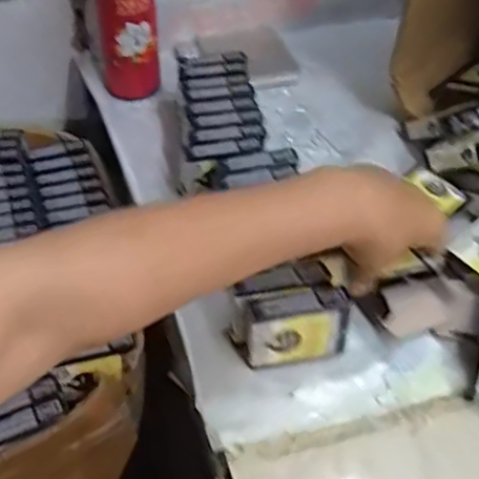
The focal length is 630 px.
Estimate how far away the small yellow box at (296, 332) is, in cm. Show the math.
Edge pixels: (229, 334), (349, 315)
Real size ≈ 8.7 cm
Size in the image = √((349 − 229)² + (334 − 315)²) = 121 px
Depth = focal length × real size ÷ size in the image = 630 × 8.7 ÷ 121 = 45.3 cm
